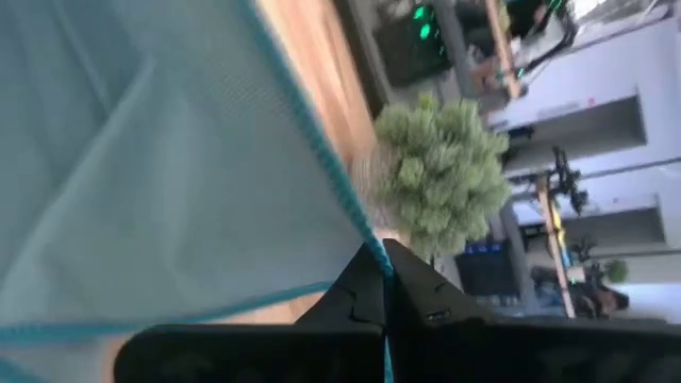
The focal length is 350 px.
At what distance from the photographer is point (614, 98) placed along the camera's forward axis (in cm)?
304.1

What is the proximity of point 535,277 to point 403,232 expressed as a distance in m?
3.358

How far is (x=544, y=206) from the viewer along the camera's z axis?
286.0cm

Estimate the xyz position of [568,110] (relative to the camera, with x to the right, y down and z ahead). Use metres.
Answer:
(2.117, -0.778, 3.212)

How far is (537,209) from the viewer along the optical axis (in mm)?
3001

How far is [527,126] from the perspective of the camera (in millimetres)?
3414

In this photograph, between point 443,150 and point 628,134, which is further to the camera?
point 628,134

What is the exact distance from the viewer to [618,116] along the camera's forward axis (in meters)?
3.075

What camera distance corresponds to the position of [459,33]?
2.494 metres

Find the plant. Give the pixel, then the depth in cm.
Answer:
(442, 175), 26.4 cm

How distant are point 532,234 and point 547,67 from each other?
1537 millimetres

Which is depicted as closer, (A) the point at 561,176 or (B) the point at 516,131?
(A) the point at 561,176

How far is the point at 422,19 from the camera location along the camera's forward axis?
245.1cm

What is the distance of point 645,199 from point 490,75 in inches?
76.47

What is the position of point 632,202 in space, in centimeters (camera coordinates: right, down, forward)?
(268.6, 8.7, 317.2)

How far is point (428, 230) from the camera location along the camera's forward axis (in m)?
0.279

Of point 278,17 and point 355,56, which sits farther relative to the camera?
point 355,56

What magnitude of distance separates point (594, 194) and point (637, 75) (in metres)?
1.083
